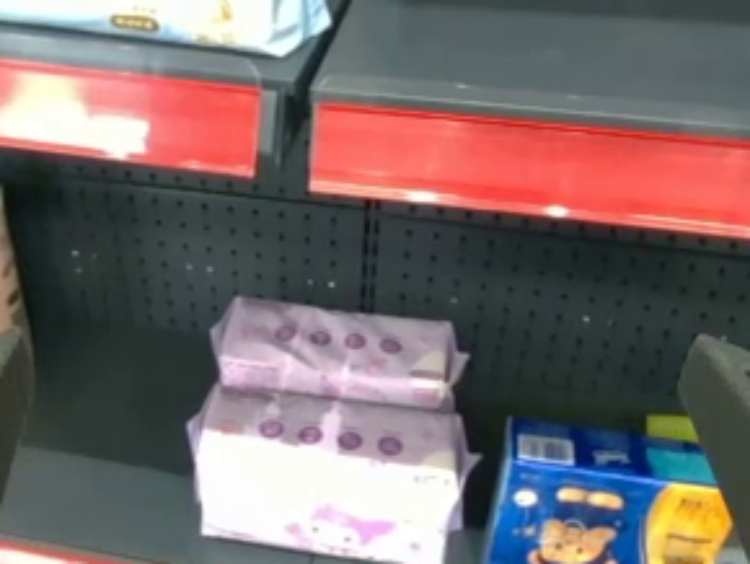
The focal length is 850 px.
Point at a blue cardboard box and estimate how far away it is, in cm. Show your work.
Location: (596, 516)
Edge pixels: (495, 497), (724, 538)
Size in the image = sqrt((724 - 495)**2 + (538 - 497)**2) = 233 px
Physical size ~ 16.3 cm
Depth = focal length * physical size / size in the image = 850 * 16.3 / 233 = 59.5 cm
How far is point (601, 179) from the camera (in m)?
0.378
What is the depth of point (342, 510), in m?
0.646
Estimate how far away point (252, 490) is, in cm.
65.1
